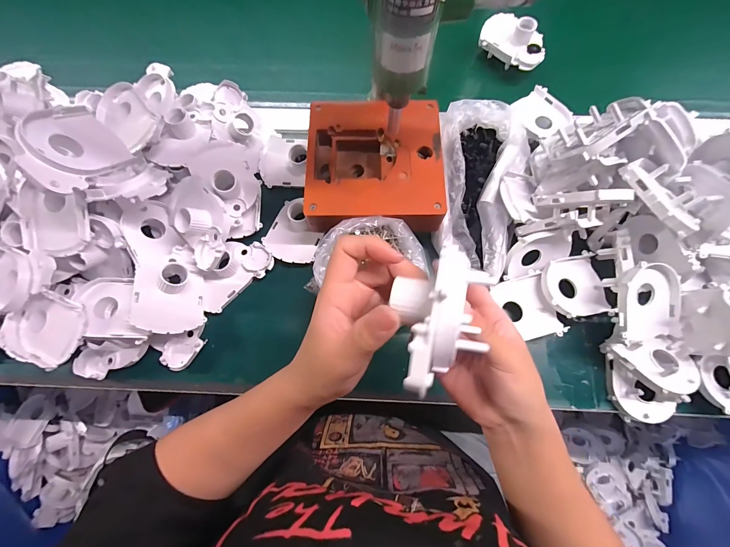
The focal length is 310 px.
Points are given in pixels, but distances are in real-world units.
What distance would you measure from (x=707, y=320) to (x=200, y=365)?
51.9cm

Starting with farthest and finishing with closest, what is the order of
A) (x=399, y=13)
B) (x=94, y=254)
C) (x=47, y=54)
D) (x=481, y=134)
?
(x=47, y=54), (x=481, y=134), (x=94, y=254), (x=399, y=13)

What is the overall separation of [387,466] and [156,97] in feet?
1.638

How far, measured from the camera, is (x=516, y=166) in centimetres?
38.1

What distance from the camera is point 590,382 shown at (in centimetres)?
34.3

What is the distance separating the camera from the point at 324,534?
188mm

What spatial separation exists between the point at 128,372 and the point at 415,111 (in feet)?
1.442

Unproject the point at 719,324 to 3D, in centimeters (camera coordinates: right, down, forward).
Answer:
(33.0, 4.7, 29.3)

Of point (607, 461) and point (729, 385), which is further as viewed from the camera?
point (607, 461)

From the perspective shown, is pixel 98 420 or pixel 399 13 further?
pixel 98 420

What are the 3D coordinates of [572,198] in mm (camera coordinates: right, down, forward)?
(212, -77, 321)

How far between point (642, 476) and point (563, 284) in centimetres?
62.4

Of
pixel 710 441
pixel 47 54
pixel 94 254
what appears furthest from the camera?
pixel 47 54

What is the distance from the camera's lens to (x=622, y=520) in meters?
0.610

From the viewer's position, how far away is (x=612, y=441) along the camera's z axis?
2.081ft

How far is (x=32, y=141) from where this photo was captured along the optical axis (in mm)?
266

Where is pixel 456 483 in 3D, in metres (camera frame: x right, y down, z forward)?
(0.080, 0.184, 0.275)

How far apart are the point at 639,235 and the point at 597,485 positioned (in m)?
0.545

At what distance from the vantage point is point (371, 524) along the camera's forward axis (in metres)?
0.199

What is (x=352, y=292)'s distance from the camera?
0.201 metres

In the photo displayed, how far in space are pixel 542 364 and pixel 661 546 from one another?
61.3cm

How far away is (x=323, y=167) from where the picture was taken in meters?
0.381

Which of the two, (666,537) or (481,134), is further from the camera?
(666,537)
